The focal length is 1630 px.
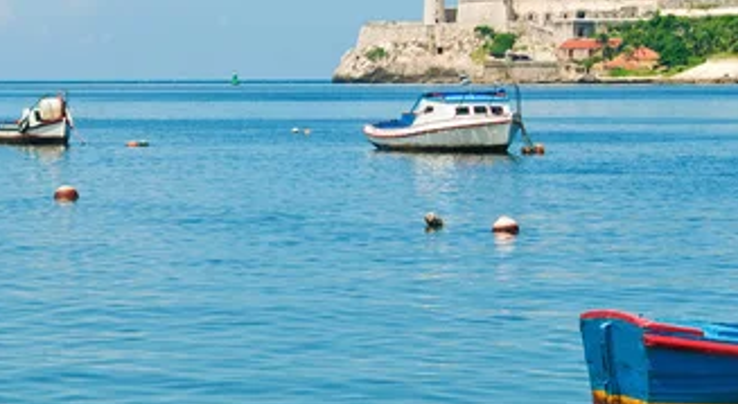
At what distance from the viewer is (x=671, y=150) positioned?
218 feet

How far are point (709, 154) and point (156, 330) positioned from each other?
45788mm

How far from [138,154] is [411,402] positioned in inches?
2043

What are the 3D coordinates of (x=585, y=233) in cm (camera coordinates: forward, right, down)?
(3207, 421, 61)

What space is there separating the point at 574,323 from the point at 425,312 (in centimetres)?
208

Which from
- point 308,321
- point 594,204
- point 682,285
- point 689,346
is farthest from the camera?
point 594,204

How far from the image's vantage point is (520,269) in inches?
1023

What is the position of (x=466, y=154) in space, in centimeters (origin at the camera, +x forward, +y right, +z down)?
(6069, 359, -176)

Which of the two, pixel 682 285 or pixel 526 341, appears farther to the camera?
pixel 682 285

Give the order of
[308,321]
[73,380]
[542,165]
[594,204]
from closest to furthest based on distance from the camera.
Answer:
[73,380] → [308,321] → [594,204] → [542,165]

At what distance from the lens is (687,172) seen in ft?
170

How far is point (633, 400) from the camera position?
13.8 metres

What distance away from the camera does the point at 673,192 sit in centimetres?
4311

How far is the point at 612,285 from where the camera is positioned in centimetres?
2393

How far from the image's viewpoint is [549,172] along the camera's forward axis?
172 feet

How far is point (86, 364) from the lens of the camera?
17.2m

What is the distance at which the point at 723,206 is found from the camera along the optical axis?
38.6 meters

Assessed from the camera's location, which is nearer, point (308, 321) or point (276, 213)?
point (308, 321)

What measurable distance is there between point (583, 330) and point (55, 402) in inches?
196

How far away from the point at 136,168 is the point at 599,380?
4353 cm

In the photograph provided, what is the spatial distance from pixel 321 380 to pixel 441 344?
2.54 m

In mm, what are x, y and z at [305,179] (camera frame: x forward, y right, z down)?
(49659, -1926, -688)

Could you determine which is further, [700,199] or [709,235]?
[700,199]
